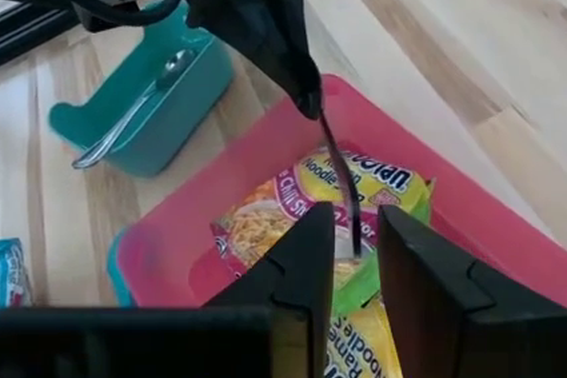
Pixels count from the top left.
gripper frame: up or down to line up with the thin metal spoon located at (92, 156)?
down
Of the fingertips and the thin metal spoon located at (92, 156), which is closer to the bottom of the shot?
the fingertips
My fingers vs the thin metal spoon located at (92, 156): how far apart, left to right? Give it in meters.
0.177 metres to the left
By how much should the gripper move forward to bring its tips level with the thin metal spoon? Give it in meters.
0.202 metres
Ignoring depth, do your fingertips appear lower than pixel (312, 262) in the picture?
no
